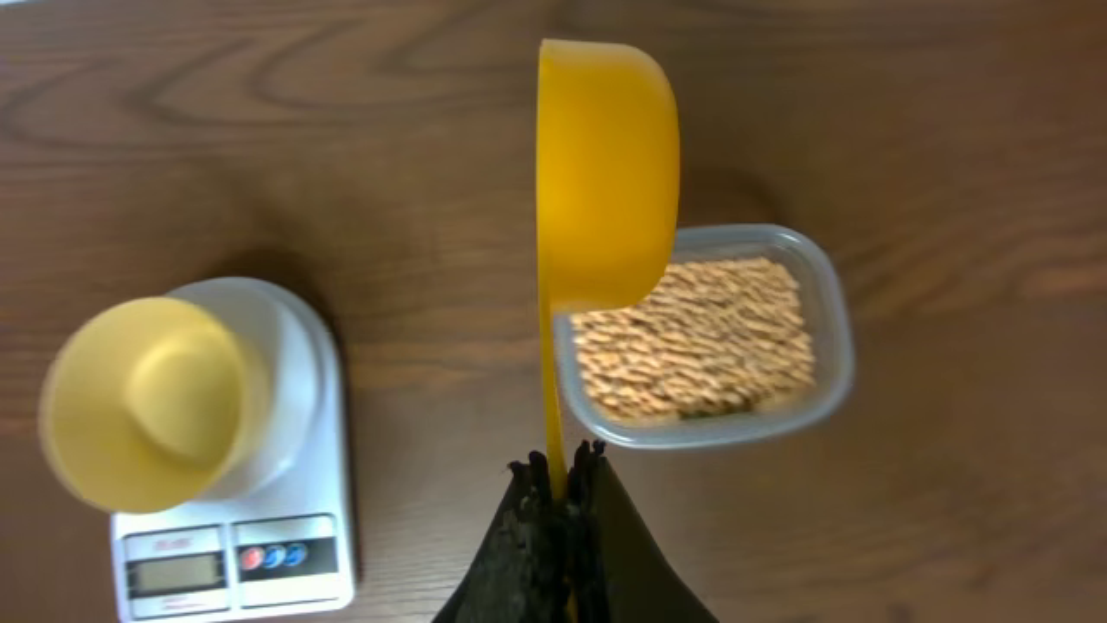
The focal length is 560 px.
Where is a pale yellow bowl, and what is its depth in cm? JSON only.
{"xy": [151, 409], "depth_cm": 35.3}
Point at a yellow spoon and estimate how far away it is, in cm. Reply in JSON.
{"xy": [609, 137], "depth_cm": 10.5}
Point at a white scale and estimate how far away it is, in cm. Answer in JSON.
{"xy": [236, 556], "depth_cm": 35.7}
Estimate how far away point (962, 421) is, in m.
0.37
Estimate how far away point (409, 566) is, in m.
0.37
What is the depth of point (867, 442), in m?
0.37
